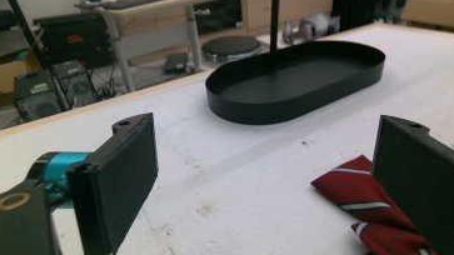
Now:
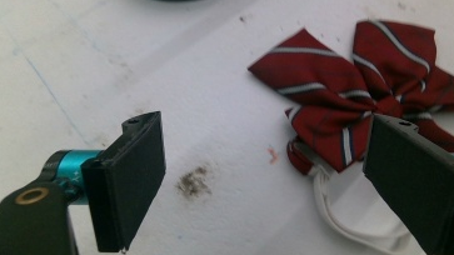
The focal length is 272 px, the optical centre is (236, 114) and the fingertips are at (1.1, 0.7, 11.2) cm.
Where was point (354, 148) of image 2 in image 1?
out of view
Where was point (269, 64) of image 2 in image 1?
[332, 181]
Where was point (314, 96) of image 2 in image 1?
[381, 214]
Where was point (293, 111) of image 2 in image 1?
[360, 226]
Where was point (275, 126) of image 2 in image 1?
[341, 242]
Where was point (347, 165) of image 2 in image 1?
out of view
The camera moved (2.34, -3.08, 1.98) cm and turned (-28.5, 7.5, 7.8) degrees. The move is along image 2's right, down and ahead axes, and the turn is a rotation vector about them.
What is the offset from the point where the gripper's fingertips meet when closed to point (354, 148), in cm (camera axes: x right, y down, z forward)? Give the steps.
Match in image 1: out of view, so can't triangulate
Depth by eye ≈ 16.6 cm
Right of the camera = (x − centre x) × depth ÷ focal length = (354 − 236) × 16.6 ÷ 272 = 7.2 cm
Down from the camera = (y − centre y) × depth ÷ focal length = (148 − 114) × 16.6 ÷ 272 = 2.1 cm
From the fingertips = (right, down, depth) − fingertips = (7.2, 2.1, 16.6) − (1.1, 0.7, 11.2) = (6.1, 1.4, 5.4) cm
Between the fingers? no
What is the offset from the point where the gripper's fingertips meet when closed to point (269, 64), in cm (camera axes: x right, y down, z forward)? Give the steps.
Match in image 1: (332, 181)
Lens distortion: small
Corrected for the turn = (332, 181) rotated by (28.5, -7.5, -7.8) degrees = (293, 32)
Shift in y = 32 − 64 = -32 px
Pixels from centre = 32 − 114 = -82 px
Depth = (focal length × move down − pixels from centre × move ahead) ÷ shift = (272 × (-3.08) − (-82) × 1.98) ÷ (-32) = (-837.76 − (-162.36)) ÷ (-32) = -675.4 ÷ (-32) = 21.1 cm
Right of the camera = (x − centre x) × depth ÷ focal length = (269 − 236) × 21.1 ÷ 272 = 2.6 cm
Down from the camera = (y − centre y) × depth ÷ focal length = (64 − 114) × 21.1 ÷ 272 = -3.9 cm
From the fingertips = (right, down, depth) − fingertips = (2.6, -3.9, 21.1) − (1.1, 0.7, 11.2) = (1.5, -4.6, 9.9) cm
Between the fingers? no
